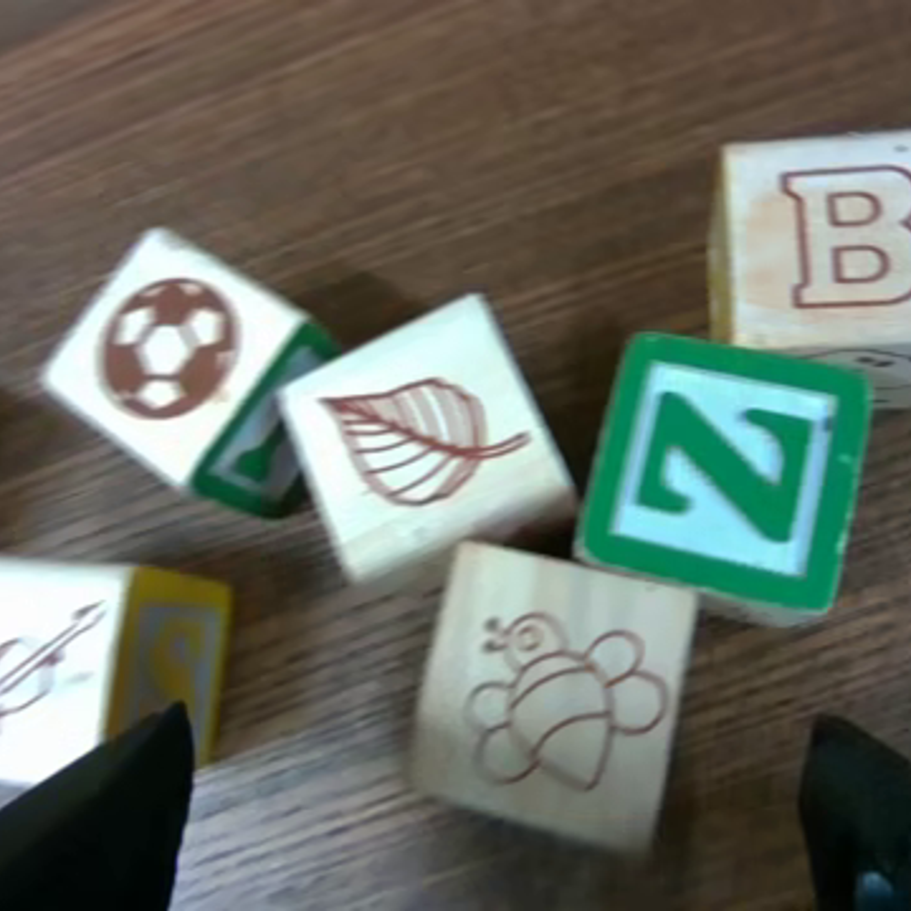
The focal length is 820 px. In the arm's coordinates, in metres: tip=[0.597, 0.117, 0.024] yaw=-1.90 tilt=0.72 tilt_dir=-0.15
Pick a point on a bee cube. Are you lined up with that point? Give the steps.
Bee cube: at (555, 689)
Going straight down, the gripper lands at: (498, 752)
Error right in the picture ≈ 0.007 m
Error up in the picture ≈ 0.008 m
Picture right, in the arm's axes = (cos(yaw), sin(yaw)) = (cos(-1.90), sin(-1.90)) = (-0.323, -0.946)
Picture up, in the arm's axes = (-sin(yaw), cos(yaw)) = (0.946, -0.323)
Move = error right · picture right + error up · picture up = 0.007 · (-0.323, -0.946) + 0.008 · (0.946, -0.323) = (0.005, -0.009) m
Goal = tip + move = (0.597, 0.117) + (0.005, -0.009) = (0.602, 0.108) m
Distance to move = √(0.005² + (-0.009)²) = 0.010 m
Lined up (within 0.02 m)? 0.010 < 0.02, so yes
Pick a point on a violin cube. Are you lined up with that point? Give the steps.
Violin cube: at (24, 664)
Going straight down, the gripper lands at: (498, 752)
Error right in the picture ≈ -0.068 m
Error up in the picture ≈ 0.011 m
Picture right, in the arm's axes = (cos(yaw), sin(yaw)) = (cos(-1.90), sin(-1.90)) = (-0.323, -0.946)
Picture up, in the arm's axes = (-sin(yaw), cos(yaw)) = (0.946, -0.323)
Move = error right · picture right + error up · picture up = -0.068 · (-0.323, -0.946) + 0.011 · (0.946, -0.323) = (0.032, 0.061) m
Goal = tip + move = (0.597, 0.117) + (0.032, 0.061) = (0.629, 0.178) m
Distance to move = √(0.032² + 0.061²) = 0.069 m
Lined up (within 0.02 m)? 0.069 ≥ 0.02, so no
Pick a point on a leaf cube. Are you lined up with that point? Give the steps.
Leaf cube: at (428, 433)
Going straight down, the gripper lands at: (498, 752)
Error right in the picture ≈ -0.010 m
Error up in the picture ≈ 0.041 m
Picture right, in the arm's axes = (cos(yaw), sin(yaw)) = (cos(-1.90), sin(-1.90)) = (-0.323, -0.946)
Picture up, in the arm's axes = (-sin(yaw), cos(yaw)) = (0.946, -0.323)
Move = error right · picture right + error up · picture up = -0.010 · (-0.323, -0.946) + 0.041 · (0.946, -0.323) = (0.042, -0.004) m
Goal = tip + move = (0.597, 0.117) + (0.042, -0.004) = (0.639, 0.113) m
Distance to move = √(0.042² + (-0.004)²) = 0.042 m
Lined up (within 0.02 m)? 0.042 ≥ 0.02, so no
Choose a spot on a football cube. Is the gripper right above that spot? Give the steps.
Football cube: at (175, 355)
Going straight down, the gripper lands at: (498, 752)
Error right in the picture ≈ -0.051 m
Error up in the picture ≈ 0.056 m
Picture right, in the arm's axes = (cos(yaw), sin(yaw)) = (cos(-1.90), sin(-1.90)) = (-0.323, -0.946)
Picture up, in the arm's axes = (-sin(yaw), cos(yaw)) = (0.946, -0.323)
Move = error right · picture right + error up · picture up = -0.051 · (-0.323, -0.946) + 0.056 · (0.946, -0.323) = (0.069, 0.030) m
Goal = tip + move = (0.597, 0.117) + (0.069, 0.030) = (0.666, 0.147) m
Distance to move = √(0.069² + 0.030²) = 0.075 m
Lined up (within 0.02 m)? 0.075 ≥ 0.02, so no
